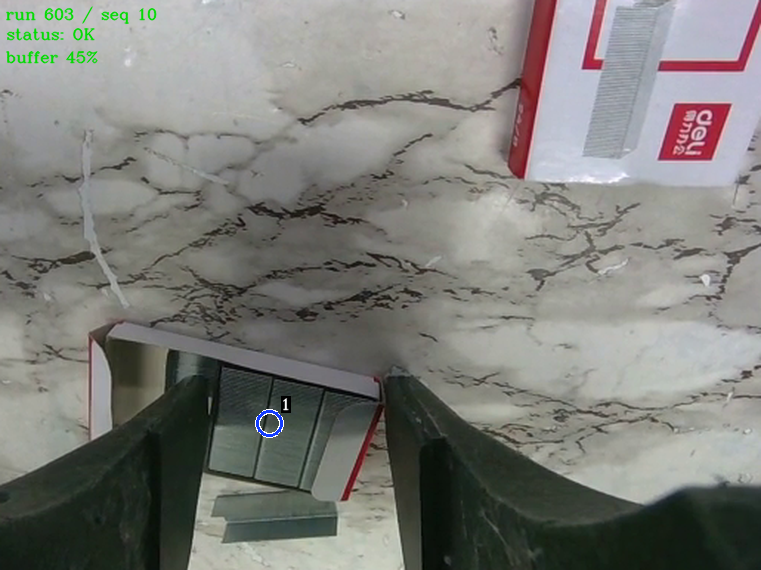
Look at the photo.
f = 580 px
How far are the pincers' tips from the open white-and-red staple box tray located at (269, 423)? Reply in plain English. About 1.2 centimetres.
